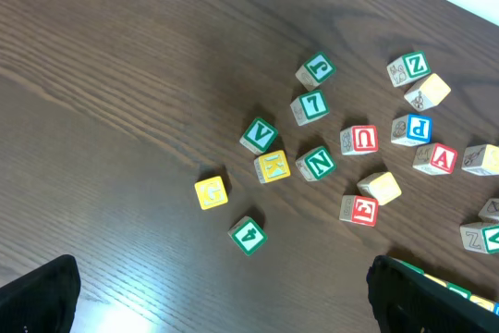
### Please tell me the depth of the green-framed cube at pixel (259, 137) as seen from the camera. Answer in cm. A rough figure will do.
34 centimetres

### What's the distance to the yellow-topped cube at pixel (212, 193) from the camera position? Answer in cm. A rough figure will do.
33 centimetres

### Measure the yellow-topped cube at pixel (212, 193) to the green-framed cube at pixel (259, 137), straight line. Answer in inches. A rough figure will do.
3 inches

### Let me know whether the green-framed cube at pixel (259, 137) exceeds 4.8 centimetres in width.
no

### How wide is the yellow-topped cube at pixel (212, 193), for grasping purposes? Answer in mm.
30 millimetres

